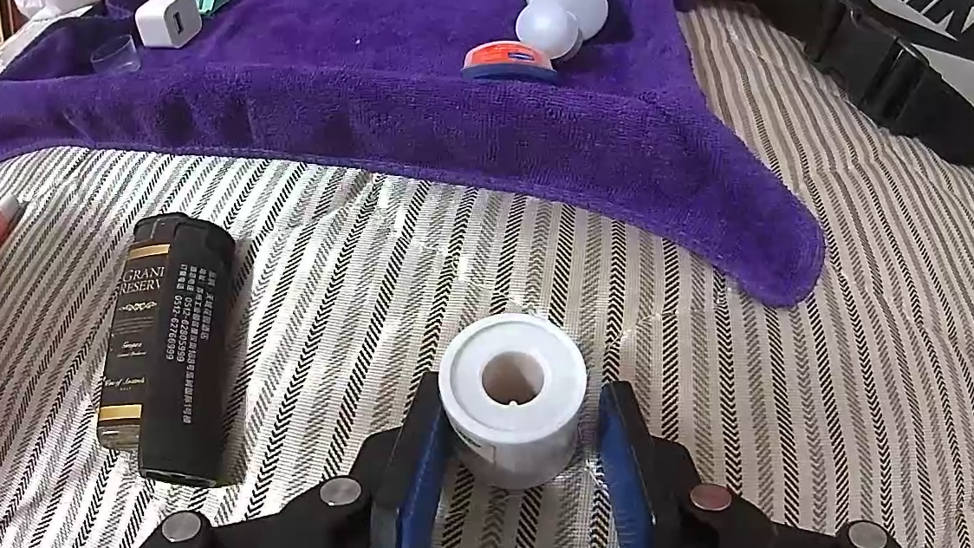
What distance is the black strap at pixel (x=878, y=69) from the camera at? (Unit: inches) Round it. Close to 8 inches.
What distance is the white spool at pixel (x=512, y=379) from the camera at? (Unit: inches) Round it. Close to 4 inches.
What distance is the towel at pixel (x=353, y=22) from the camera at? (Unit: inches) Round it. Close to 9 inches.
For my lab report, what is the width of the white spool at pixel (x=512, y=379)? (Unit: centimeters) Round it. About 3 centimeters, judging by the image.
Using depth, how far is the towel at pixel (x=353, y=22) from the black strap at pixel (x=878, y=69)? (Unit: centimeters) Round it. Just about 27 centimeters.
